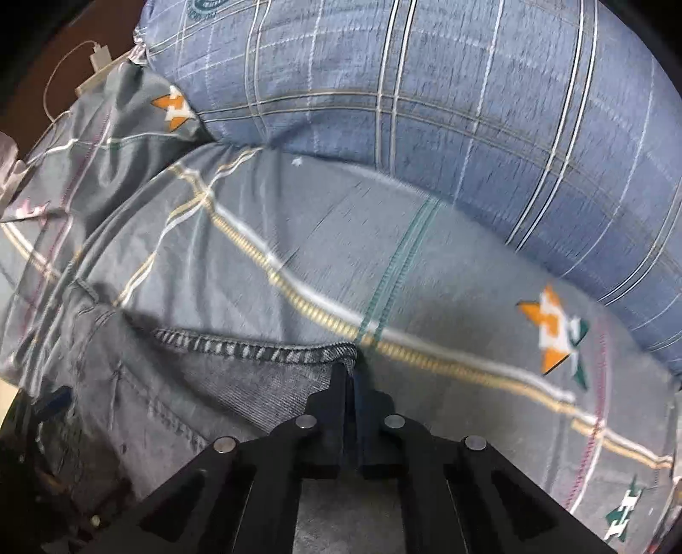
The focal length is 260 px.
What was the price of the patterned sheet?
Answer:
The photo cannot show that.
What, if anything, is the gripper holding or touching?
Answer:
The gripper appears to be pinching the stitched edge of a dark grey denim-like fabric.
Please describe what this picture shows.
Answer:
The picture shows a black gripper over dark grey denim-like fabric on a grey patterned sheet, with a blue plaid item that resembles a pillow behind it and a white plug with a cable at the upper left.
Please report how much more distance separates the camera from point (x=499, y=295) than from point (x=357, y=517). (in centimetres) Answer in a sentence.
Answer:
The camera's distance to point (x=499, y=295) is greater than its distance to point (x=357, y=517) by 5 centimeters.
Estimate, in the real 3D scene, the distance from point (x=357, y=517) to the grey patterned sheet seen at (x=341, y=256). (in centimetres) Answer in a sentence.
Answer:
The distance of point (x=357, y=517) from the grey patterned sheet seen at (x=341, y=256) is about 13 centimeters.
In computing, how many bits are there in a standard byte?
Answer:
Eight bits.
